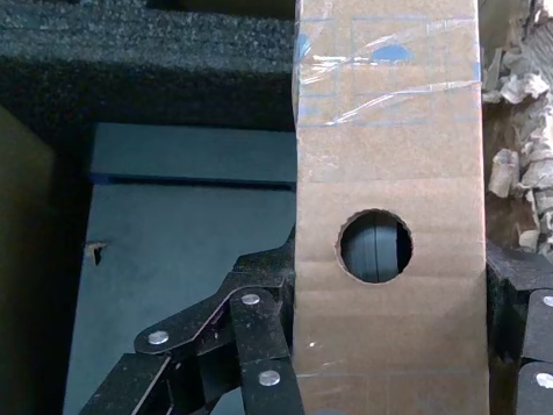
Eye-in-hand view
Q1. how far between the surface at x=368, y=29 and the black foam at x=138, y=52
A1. About 23.1 cm

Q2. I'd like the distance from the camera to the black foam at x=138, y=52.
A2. About 33.7 cm

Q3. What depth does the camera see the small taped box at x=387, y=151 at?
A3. About 13.4 cm

